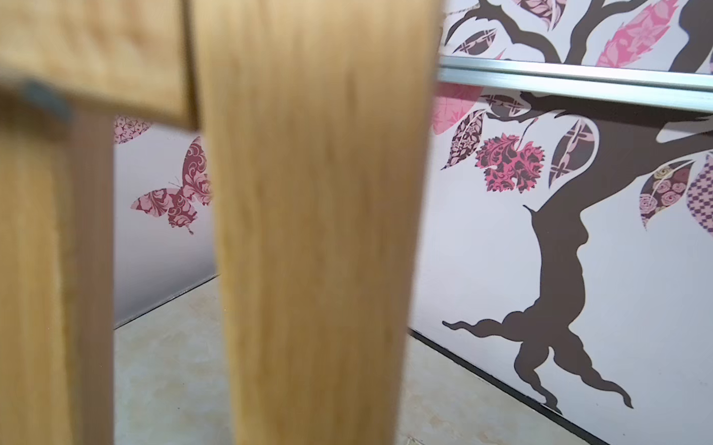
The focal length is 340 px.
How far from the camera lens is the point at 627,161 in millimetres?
450

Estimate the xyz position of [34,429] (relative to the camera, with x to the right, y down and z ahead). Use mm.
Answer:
(-73, 44, 67)

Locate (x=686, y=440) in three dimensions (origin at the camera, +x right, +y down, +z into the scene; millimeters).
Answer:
(415, 261, 487)

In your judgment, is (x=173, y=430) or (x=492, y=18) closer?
(x=173, y=430)

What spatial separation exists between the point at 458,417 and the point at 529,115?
0.401m

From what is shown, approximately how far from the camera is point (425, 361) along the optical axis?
583mm

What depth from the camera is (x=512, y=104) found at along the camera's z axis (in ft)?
1.623

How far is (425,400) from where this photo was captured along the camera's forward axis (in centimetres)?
51.7

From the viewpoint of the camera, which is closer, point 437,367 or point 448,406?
point 448,406

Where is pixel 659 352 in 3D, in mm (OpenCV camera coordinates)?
(380, 156, 484)

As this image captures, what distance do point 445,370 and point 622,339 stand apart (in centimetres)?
23.4

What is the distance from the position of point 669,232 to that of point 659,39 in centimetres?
20.2

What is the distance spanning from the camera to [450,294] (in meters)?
0.618

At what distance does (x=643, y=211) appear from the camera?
456 millimetres

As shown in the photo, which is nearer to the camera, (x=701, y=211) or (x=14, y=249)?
(x=14, y=249)

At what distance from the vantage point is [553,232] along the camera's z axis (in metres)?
0.512

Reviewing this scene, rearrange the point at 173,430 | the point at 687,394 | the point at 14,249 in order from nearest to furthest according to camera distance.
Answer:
1. the point at 14,249
2. the point at 173,430
3. the point at 687,394

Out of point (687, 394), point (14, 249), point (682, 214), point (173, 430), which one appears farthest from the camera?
point (687, 394)

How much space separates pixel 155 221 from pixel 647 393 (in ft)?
2.634

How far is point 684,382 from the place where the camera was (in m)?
0.477

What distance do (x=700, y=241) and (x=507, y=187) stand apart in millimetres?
203

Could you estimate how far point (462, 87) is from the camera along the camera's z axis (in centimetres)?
52.1

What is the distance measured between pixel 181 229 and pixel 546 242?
640 mm
